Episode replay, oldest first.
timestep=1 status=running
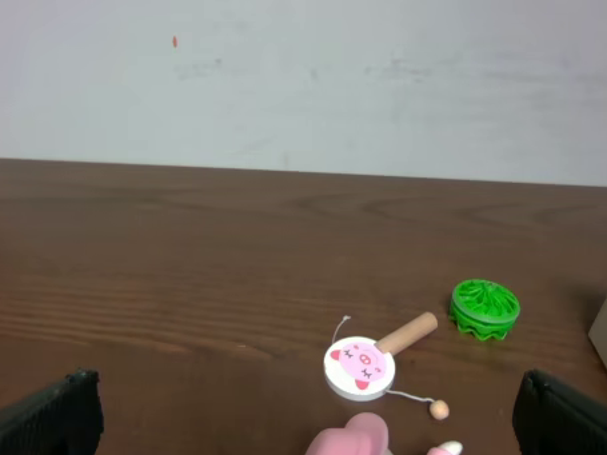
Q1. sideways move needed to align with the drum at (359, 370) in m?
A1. Right: 0.039 m.

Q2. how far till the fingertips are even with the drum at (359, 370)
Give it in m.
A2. 0.158 m.

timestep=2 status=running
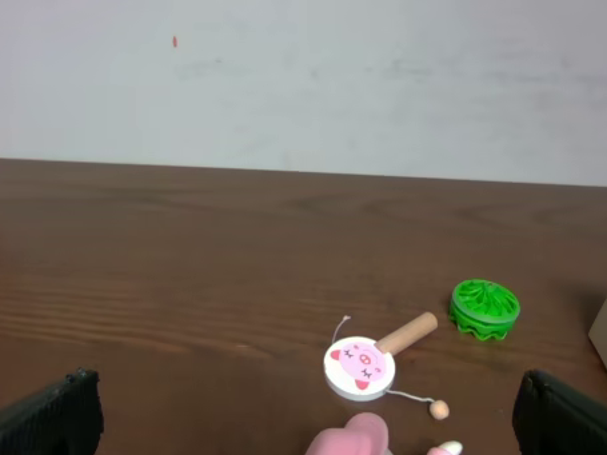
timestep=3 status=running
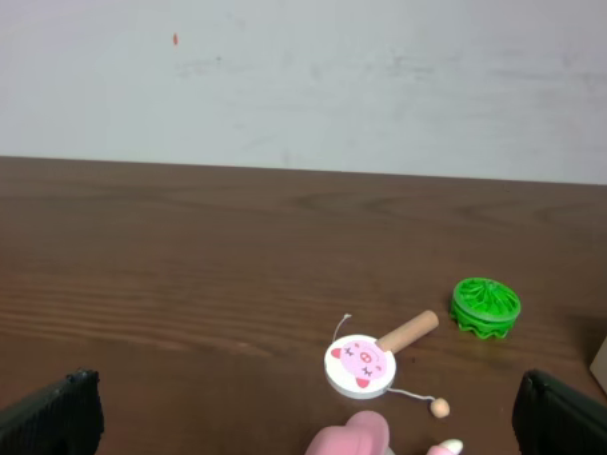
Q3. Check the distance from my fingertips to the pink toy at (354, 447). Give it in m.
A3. 0.129 m.

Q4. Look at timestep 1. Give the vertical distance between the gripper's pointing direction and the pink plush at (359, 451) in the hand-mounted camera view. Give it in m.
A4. Down: 0.106 m.

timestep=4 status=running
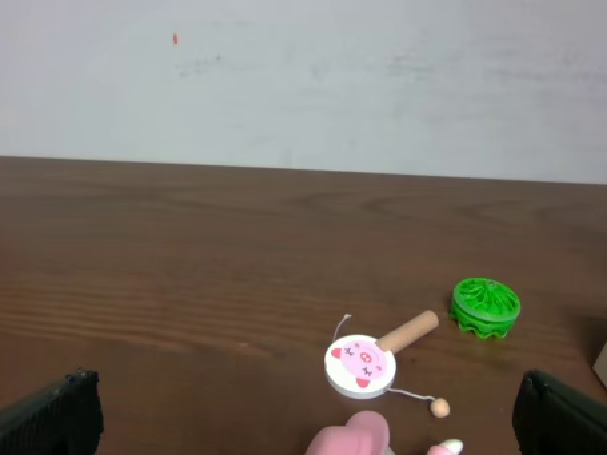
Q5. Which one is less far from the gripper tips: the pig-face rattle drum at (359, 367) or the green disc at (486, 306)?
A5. The pig-face rattle drum.

